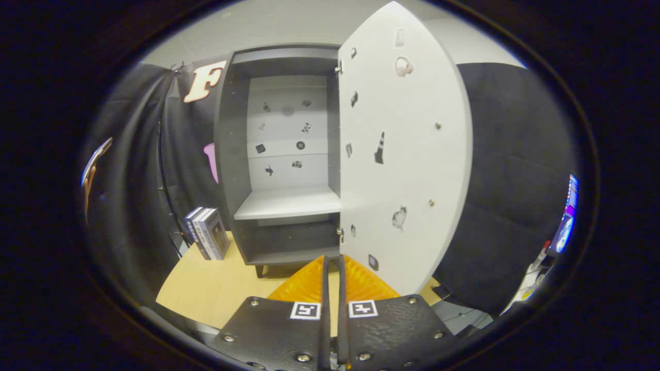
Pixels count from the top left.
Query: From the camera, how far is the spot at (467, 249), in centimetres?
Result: It's roughly 70.2 cm from the lens.
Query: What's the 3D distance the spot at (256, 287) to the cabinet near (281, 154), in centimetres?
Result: They're about 64.1 cm apart.
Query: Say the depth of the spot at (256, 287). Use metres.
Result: Its depth is about 0.496 m.
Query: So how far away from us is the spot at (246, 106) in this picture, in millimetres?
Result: It's 569 mm away.
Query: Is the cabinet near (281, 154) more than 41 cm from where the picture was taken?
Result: Yes
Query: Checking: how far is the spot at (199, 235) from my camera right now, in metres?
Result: Its depth is about 0.548 m.
